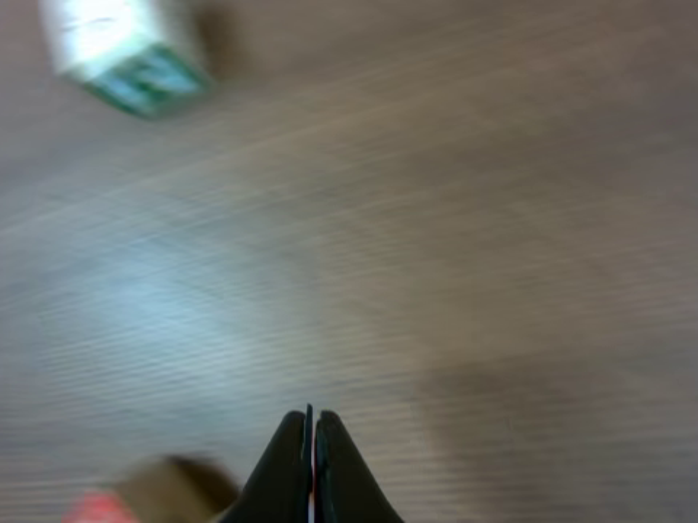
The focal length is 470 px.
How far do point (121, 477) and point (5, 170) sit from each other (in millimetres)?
130

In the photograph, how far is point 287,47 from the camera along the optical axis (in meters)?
0.157

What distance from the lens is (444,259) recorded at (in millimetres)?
138

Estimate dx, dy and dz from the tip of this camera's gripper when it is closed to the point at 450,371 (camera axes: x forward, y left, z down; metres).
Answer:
(0.040, -0.036, -0.004)

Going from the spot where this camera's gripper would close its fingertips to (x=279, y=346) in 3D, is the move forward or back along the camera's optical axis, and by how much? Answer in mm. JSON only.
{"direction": "forward", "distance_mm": 51}

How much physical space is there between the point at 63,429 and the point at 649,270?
7.53 inches

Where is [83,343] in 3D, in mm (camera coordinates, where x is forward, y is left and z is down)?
(163, 96, 30)

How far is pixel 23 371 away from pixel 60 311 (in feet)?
0.090

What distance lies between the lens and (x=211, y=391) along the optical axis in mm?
149

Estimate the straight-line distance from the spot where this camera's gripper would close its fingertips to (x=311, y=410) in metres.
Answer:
0.048

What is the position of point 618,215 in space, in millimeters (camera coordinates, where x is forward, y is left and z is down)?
(130, -71, -12)

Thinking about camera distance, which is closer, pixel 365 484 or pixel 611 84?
pixel 365 484

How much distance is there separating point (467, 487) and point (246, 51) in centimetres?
15.3

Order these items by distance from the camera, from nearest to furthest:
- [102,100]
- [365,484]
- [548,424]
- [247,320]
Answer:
[365,484]
[548,424]
[247,320]
[102,100]

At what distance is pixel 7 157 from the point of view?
0.181 meters

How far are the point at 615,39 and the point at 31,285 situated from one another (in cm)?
21.0

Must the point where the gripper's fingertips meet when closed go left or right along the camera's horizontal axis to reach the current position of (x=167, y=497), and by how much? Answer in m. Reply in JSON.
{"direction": "left", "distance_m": 0.045}

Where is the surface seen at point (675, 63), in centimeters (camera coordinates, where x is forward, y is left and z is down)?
(13.1, -8.6, -5.3)

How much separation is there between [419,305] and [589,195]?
0.054m

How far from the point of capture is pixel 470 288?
13.6cm

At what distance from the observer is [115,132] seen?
170 millimetres

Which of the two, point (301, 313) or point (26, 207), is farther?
point (26, 207)

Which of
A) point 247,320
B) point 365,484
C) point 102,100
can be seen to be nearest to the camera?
point 365,484

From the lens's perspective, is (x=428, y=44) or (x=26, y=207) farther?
(x=26, y=207)

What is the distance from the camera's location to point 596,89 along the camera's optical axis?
13.4cm

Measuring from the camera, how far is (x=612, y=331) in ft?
0.416

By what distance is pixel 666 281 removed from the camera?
0.125 meters
